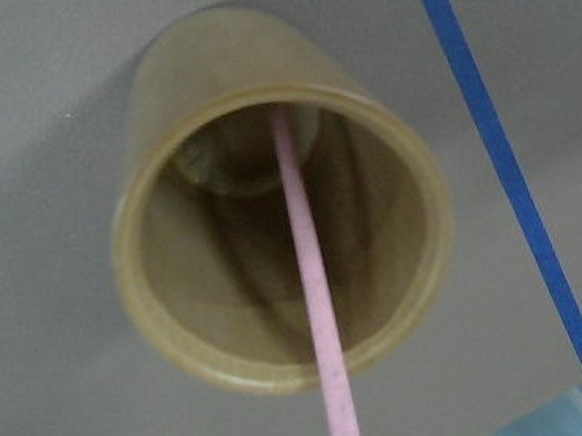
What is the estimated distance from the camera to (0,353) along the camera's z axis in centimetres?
31.2

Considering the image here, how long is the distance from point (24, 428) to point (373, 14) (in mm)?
232

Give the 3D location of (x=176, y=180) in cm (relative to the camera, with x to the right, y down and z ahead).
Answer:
(-4.3, -1.4, 27.8)

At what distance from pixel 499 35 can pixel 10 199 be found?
209mm

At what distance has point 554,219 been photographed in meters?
0.335

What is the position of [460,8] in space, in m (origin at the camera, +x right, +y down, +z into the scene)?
(0.069, -0.086, 0.291)

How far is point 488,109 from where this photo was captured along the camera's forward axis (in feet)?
1.015

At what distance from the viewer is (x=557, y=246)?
0.340 m

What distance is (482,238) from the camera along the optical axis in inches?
13.06

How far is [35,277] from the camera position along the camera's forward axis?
0.995 ft

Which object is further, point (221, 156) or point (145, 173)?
point (221, 156)

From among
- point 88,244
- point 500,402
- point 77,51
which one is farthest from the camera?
point 500,402

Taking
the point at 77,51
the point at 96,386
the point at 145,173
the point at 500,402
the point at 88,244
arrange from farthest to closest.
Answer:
the point at 500,402 → the point at 96,386 → the point at 88,244 → the point at 77,51 → the point at 145,173

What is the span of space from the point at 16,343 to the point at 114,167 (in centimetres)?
8.7

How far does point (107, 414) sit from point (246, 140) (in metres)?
0.141

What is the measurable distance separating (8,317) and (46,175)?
2.51 inches

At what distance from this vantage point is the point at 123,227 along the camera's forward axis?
0.523 ft

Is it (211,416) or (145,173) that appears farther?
(211,416)

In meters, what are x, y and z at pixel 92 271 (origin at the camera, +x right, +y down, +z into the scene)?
(-0.082, 0.022, 0.306)

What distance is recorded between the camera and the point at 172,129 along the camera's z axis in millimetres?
156

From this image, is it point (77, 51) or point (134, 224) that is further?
point (77, 51)

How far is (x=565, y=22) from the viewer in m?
0.301

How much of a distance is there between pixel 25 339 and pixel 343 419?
7.88 inches
